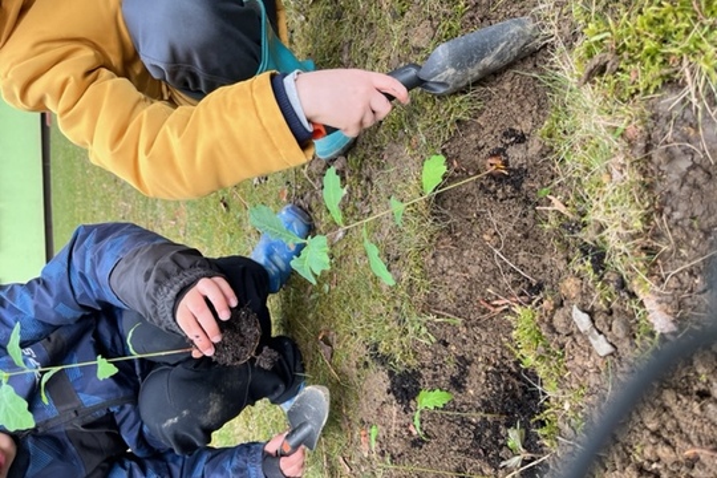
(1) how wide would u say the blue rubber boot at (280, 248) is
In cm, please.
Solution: Just about 6.9 centimeters.
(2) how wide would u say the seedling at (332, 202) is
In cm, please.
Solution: Just about 15.6 centimeters.
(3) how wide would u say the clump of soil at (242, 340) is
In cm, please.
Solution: Just about 7.5 centimeters.
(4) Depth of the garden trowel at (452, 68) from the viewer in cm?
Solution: That's 108.8 centimeters.
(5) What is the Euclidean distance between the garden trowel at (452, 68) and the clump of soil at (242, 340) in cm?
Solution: Roughly 45.9 centimeters in a straight line.
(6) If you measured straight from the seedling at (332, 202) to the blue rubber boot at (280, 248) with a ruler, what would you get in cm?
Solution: Straight line: 43.6 centimeters.
